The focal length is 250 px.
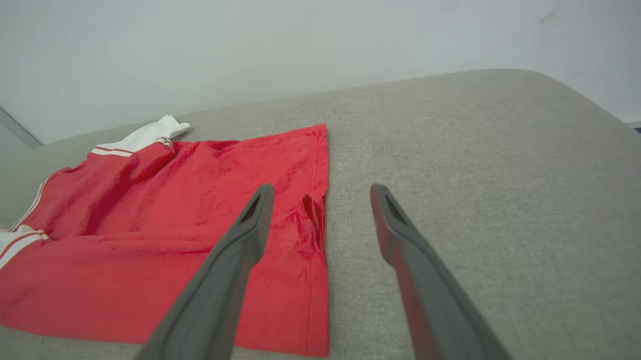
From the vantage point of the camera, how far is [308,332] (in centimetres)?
15.8

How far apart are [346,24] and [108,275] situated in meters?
0.54

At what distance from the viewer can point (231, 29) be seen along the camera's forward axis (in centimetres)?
50.9

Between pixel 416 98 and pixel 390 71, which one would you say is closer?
pixel 416 98

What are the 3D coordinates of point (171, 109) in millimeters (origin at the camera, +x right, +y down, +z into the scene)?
(-390, -177, 641)

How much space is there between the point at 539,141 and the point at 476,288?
18.7 cm

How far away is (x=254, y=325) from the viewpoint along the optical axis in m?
0.17

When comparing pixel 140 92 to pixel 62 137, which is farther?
pixel 62 137

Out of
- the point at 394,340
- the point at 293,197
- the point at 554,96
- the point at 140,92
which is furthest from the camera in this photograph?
the point at 140,92

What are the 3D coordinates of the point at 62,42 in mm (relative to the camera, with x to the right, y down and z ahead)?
(-594, -313, 535)

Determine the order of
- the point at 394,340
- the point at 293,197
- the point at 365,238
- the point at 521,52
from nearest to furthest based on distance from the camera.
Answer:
the point at 394,340
the point at 365,238
the point at 293,197
the point at 521,52

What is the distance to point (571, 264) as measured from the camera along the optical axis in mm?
163

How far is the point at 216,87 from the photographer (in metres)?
0.59

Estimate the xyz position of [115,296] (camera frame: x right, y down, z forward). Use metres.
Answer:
(-0.168, 0.099, 0.197)

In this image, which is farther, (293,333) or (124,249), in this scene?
(124,249)

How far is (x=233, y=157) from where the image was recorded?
300 millimetres

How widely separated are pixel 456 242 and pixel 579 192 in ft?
0.40

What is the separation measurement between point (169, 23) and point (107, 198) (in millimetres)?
427

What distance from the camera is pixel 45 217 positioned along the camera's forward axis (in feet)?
0.90

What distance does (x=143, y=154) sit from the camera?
0.30 m

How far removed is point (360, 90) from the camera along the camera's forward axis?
0.40 m

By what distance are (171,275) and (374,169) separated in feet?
0.68

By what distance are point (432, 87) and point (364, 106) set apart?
0.11 meters
